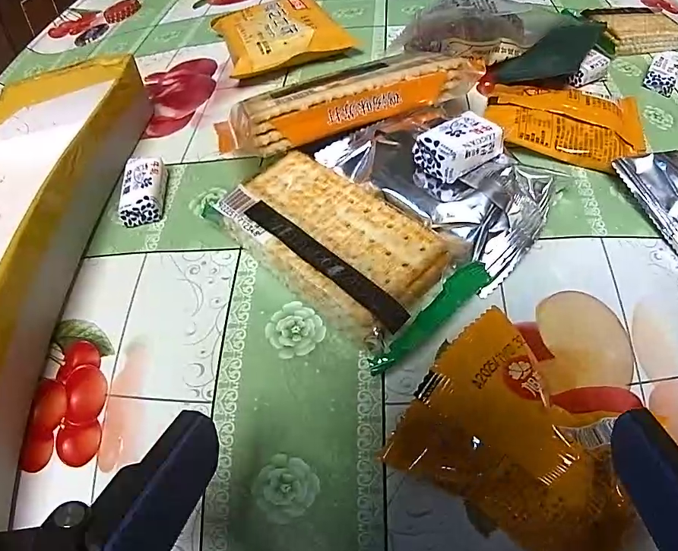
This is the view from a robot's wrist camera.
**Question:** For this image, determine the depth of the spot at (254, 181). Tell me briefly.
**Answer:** I'd say 19.1 centimetres.

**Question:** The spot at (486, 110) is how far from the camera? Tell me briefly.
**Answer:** 21.4 centimetres or so.

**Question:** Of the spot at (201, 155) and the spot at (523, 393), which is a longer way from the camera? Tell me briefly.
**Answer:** I'd go with the spot at (201, 155).

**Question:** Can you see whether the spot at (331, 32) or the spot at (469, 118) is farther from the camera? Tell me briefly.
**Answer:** Looks like the spot at (331, 32).

